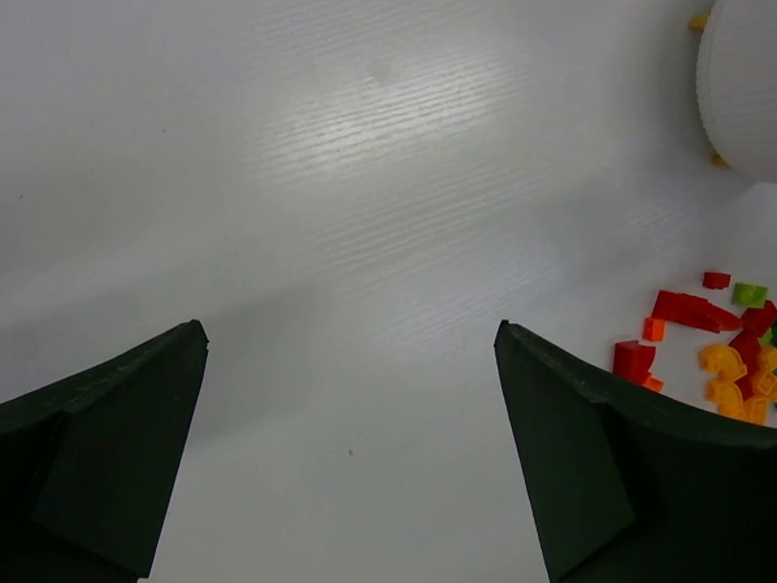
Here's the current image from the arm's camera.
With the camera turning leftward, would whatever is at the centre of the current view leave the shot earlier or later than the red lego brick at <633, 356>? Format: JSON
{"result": "later"}

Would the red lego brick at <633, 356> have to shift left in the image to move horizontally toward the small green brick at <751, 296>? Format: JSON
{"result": "no"}

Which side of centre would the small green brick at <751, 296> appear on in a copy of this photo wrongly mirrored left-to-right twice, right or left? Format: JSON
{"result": "right"}

